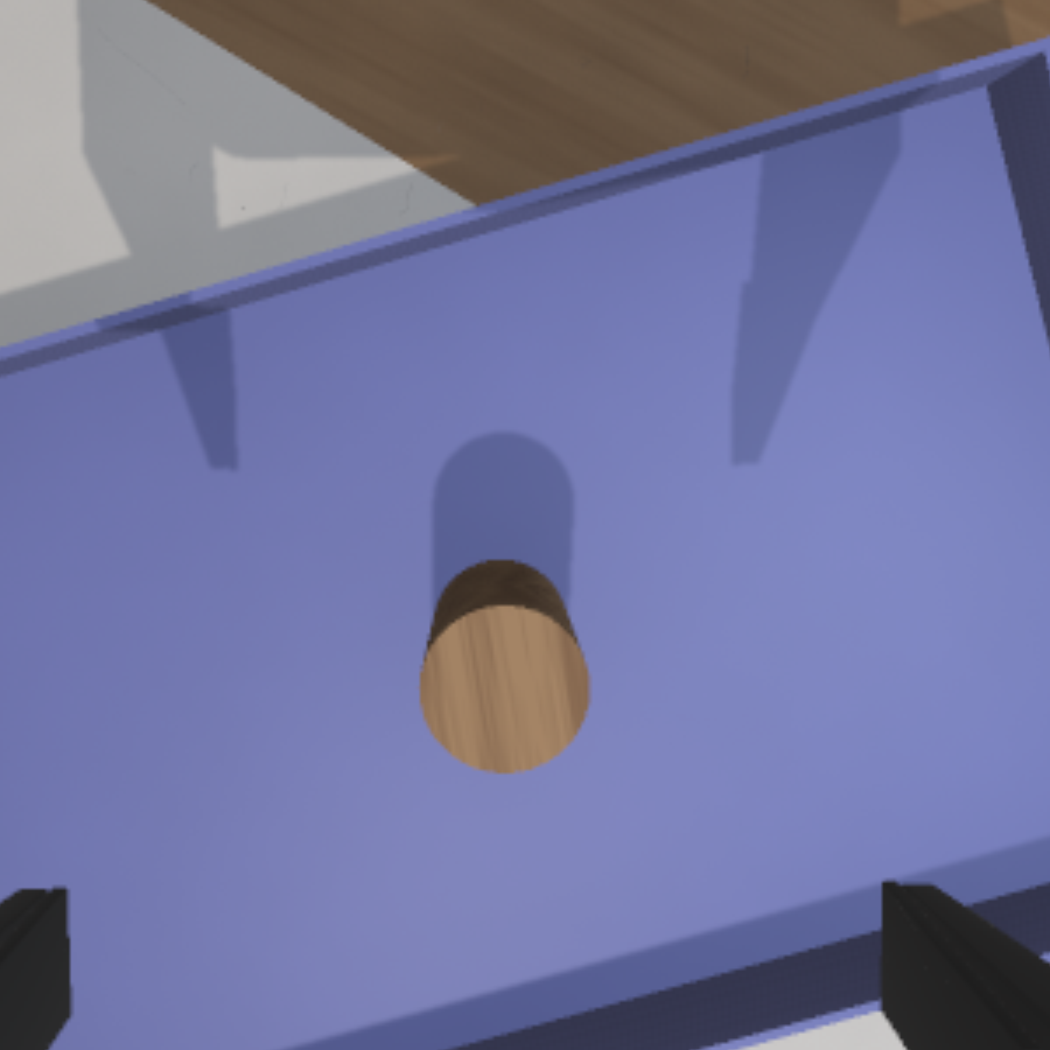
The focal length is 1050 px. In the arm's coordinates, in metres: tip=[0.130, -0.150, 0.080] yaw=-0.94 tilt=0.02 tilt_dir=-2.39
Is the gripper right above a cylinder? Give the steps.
Cylinder: at (502, 670)
Where the gripper would land: (479, 696)
Gap right in the image ≈ 0.005 m
Gap up in the image ≈ 0.020 m
Image right, in the arm's axes = (cos(yaw), sin(yaw)) = (cos(-0.94), sin(-0.94)) = (0.590, -0.808)
Image up, in the arm's axes = (-sin(yaw), cos(yaw)) = (0.808, 0.590)
Move = gap right · image right + gap up · image up = 0.005 · (0.590, -0.808) + 0.020 · (0.808, 0.590) = (0.019, 0.008) m
New position = tip + move = (0.130, -0.150) + (0.019, 0.008) = (0.149, -0.142) m
Distance to move = √(0.019² + 0.008²) = 0.021 m
Lined up (within 0.02 m)? 0.021 ≥ 0.02, so no
